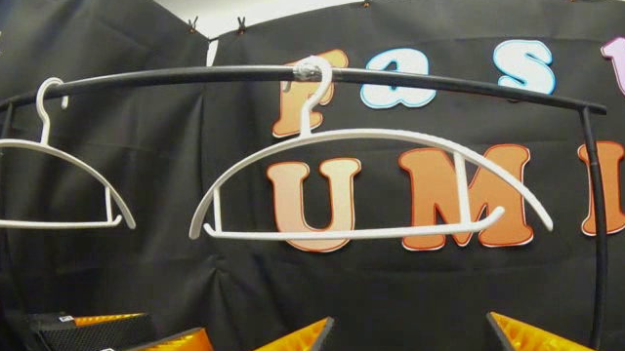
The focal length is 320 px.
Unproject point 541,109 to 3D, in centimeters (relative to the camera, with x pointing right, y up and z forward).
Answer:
(65.2, 22.7, 71.3)

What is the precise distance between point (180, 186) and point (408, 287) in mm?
818

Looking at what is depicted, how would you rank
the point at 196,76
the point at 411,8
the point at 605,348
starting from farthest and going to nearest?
the point at 411,8, the point at 605,348, the point at 196,76

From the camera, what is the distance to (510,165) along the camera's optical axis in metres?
0.724

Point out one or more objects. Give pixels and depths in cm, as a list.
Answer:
- black clothes rail [403, 78]: 32.3 cm

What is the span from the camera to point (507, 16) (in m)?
0.807

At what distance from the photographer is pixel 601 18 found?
625 millimetres

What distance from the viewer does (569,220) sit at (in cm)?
61.6

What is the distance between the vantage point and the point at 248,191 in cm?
109.0

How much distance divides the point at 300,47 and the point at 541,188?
3.318 feet

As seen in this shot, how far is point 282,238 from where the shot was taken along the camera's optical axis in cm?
30.0

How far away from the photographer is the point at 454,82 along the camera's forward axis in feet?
1.064

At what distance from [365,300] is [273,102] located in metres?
0.808

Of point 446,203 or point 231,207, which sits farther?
point 231,207

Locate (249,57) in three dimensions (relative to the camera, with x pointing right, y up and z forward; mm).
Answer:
(-289, 542, 1203)

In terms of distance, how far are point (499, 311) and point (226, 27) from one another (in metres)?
1.668

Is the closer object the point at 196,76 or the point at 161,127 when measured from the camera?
the point at 196,76

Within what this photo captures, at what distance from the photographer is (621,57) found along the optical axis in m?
0.580
